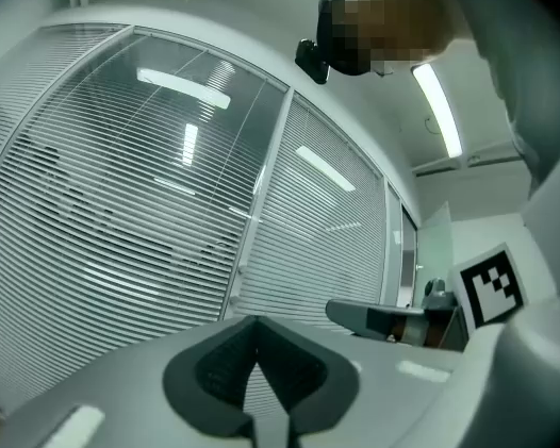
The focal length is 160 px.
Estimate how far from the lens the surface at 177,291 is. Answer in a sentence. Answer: Along the camera's viewing axis, the surface at 177,291 is 410 millimeters out.
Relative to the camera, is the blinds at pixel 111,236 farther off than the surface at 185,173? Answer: no
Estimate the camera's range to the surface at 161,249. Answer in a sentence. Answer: From the lens, the surface at 161,249 is about 411 millimeters away.
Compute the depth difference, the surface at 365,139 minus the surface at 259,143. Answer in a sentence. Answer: Depth-wise, the surface at 365,139 exceeds the surface at 259,143 by 674 millimeters.
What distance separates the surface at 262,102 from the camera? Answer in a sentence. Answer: Seen from the camera, the surface at 262,102 lies at a depth of 779 millimeters.
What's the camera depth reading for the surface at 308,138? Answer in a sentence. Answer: Relative to the camera, the surface at 308,138 sits at a depth of 921 millimeters.
